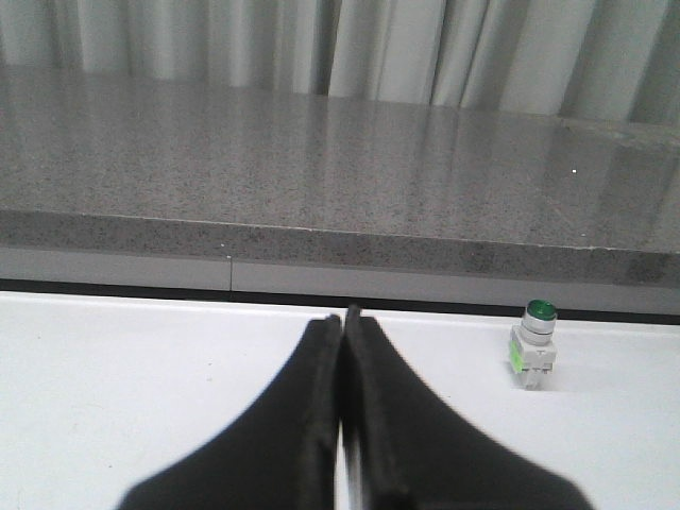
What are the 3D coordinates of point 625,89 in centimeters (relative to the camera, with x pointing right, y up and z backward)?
(62.9, 31.4, -116.4)

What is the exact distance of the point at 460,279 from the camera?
564 mm

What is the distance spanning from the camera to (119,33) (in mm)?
1063

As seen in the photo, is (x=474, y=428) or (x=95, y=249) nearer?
(x=474, y=428)

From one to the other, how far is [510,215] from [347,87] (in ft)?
2.00

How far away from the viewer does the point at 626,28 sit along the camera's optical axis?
3.688 ft

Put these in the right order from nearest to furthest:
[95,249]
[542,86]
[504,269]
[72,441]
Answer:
[72,441] → [95,249] → [504,269] → [542,86]

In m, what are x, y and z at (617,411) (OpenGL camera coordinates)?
(0.247, -0.161, -0.468)

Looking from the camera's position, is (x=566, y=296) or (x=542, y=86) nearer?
(x=566, y=296)

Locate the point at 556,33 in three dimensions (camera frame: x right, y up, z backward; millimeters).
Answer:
(453, 416, -1105)

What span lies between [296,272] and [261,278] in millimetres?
38

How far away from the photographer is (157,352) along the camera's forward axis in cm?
47.5

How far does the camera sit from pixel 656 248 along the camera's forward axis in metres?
0.56

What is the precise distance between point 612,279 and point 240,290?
0.40 meters

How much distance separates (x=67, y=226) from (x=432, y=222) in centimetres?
36.4

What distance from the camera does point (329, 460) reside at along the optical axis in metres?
0.08

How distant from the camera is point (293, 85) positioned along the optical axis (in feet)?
3.63

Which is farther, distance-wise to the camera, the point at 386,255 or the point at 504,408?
the point at 386,255

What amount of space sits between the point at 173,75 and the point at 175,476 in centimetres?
112.7

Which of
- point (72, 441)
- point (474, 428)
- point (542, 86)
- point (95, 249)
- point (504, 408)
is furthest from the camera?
point (542, 86)

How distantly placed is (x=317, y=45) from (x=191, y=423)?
0.84 m

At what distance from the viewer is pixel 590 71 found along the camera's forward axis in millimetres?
1171

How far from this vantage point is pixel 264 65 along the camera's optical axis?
1.10m
